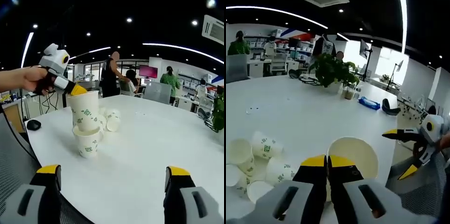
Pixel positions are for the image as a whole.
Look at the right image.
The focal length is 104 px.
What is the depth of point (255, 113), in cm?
38.4
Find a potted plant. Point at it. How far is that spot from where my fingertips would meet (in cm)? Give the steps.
Where the fingertips would meet: pixel (324, 146), depth ≈ 12.4 cm
Potted plant: pixel (334, 72), depth ≈ 68.4 cm
Ahead = object depth - fingertip depth = 68.4 - 12.4 = 56.0 cm
Right of the fingertips ≈ 5.4 cm
Down from the fingertips ≈ -28.2 cm
Distance = sqrt(ahead^2 + right^2 + down^2) = sqrt(56.0^2 + 5.4^2 + (-28.2)^2) = 62.9 cm
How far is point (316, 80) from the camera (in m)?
1.063
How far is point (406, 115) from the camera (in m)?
2.990
